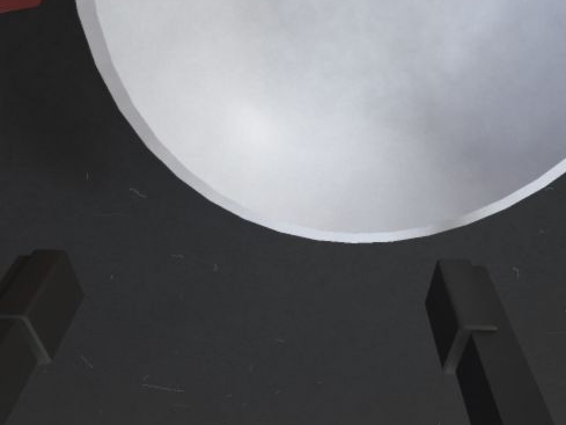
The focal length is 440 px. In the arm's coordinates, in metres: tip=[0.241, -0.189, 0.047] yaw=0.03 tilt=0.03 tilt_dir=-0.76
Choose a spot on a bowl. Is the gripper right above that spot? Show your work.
Bowl: pixel (372, 53)
Spot straight below the gripper: (261, 190)
Error right in the picture: about 0.026 m
Error up in the picture: about 0.043 m
Picture right, in the arm's axes = (cos(yaw), sin(yaw)) = (cos(0.03), sin(0.03)) = (1.000, 0.030)
Picture up, in the arm's axes = (-sin(yaw), cos(yaw)) = (-0.030, 1.000)
Move = error right * picture right + error up * picture up = 0.026 * (1.000, 0.030) + 0.043 * (-0.030, 1.000) = (0.025, 0.044) m
New position = tip + move = (0.241, -0.189) + (0.025, 0.044) = (0.266, -0.145) m
Length of the move = sqrt(0.025^2 + 0.044^2) = 0.051 m
Lined up (within 0.02 m)? 0.051 >= 0.02, so no
